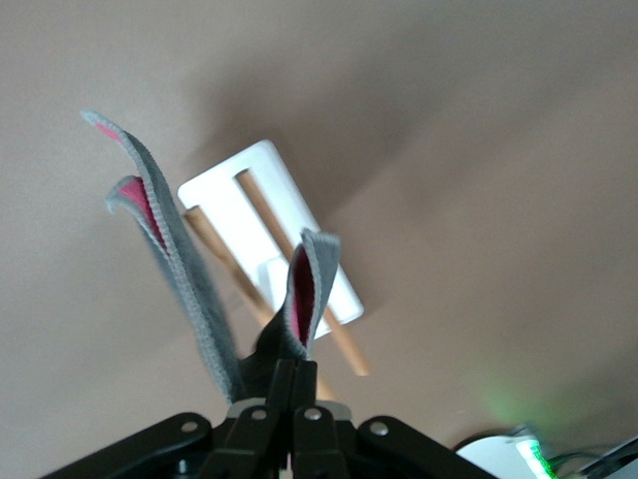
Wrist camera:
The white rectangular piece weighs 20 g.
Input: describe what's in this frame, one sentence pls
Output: A black gripper at the bottom edge with grey and pink fabric sticking up from it, in front of a white rounded rectangular piece and some wooden sticks, with a green light glowing at the lower right.
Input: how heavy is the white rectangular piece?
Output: The white rectangular piece weighs 20 g.
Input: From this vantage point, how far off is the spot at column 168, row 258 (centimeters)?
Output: 16.8
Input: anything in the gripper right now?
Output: Yes, it looks to be holding a folded piece of grey fabric with a pink inner side.
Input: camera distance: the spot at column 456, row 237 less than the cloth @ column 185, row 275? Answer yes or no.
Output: No.
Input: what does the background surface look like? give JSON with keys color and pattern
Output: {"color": "beige-grey", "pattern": "plain"}
